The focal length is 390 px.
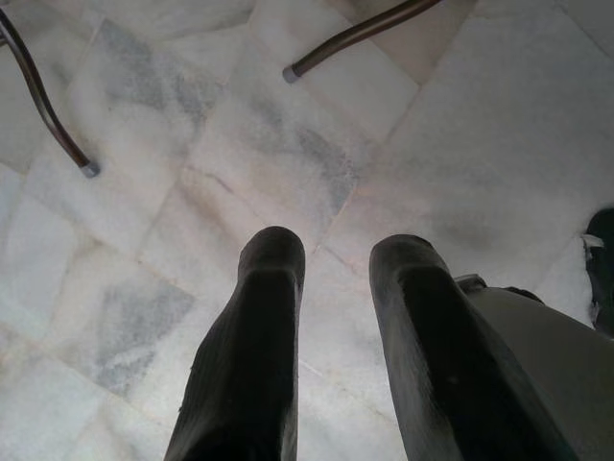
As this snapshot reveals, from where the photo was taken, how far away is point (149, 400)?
70.6 cm

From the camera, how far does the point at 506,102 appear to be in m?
0.585

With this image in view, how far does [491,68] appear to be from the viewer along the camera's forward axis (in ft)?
1.924

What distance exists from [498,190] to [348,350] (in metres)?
0.344

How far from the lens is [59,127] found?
62.5 centimetres

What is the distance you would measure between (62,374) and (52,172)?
378 millimetres

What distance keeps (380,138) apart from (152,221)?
1.358 ft

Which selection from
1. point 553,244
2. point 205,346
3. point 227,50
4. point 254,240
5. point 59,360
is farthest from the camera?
point 59,360

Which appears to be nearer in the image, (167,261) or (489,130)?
(489,130)

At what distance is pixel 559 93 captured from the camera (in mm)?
574

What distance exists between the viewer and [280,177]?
0.644 m

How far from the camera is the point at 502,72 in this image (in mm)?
585

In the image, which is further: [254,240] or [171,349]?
[171,349]

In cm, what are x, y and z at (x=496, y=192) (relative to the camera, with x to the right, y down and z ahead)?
(28.5, -5.6, 59.3)

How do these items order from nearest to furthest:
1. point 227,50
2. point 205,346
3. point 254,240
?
1. point 205,346
2. point 254,240
3. point 227,50

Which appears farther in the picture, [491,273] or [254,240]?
[491,273]

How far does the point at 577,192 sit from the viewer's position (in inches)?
22.69

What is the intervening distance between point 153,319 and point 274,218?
287 millimetres

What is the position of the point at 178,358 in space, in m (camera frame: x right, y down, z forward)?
(-0.231, 0.229, 0.692)

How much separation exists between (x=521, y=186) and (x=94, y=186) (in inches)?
28.17

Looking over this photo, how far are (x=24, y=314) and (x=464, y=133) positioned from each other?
0.850m

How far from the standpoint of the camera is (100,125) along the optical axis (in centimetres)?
69.3

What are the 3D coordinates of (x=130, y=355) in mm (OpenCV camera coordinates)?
(-323, 230, 707)
